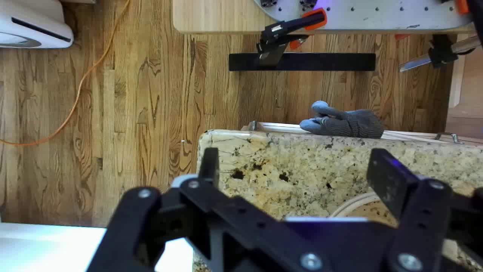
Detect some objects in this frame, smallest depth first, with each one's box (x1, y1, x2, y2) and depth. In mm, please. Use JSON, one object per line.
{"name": "gray glove", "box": [300, 101, 384, 139], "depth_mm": 634}
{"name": "black orange clamp", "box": [229, 8, 375, 71], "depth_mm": 977}
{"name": "white appliance", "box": [0, 0, 74, 48], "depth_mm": 1083}
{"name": "white appliance", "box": [0, 223, 194, 272], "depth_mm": 1351}

